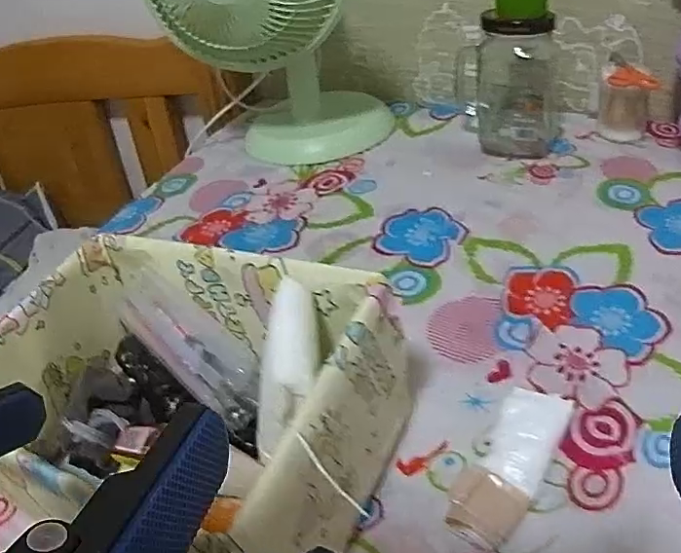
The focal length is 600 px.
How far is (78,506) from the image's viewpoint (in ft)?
0.71

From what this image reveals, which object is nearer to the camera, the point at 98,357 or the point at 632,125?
the point at 98,357

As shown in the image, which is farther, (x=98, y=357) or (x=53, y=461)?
(x=98, y=357)

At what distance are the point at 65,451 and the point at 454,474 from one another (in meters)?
0.23

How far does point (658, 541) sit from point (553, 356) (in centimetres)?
13.9

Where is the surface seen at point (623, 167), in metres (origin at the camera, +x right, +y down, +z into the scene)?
(0.272, -0.105, 0.530)

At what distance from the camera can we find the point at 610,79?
20.47 inches

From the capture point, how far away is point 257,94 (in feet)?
2.68

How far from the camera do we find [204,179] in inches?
24.91

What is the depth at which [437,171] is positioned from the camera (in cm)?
56.8

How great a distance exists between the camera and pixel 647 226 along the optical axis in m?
0.45

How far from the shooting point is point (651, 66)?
585 millimetres

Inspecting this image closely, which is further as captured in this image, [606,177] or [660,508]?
[606,177]

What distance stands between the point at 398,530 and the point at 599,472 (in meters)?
0.11

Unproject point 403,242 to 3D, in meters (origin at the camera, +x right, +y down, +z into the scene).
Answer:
(0.050, -0.027, 0.478)

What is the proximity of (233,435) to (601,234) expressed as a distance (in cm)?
32.3

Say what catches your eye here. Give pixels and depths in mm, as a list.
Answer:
- jar [516, 88]: 522 mm
- bin [346, 399]: 244 mm

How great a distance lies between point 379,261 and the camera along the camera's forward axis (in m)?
0.46
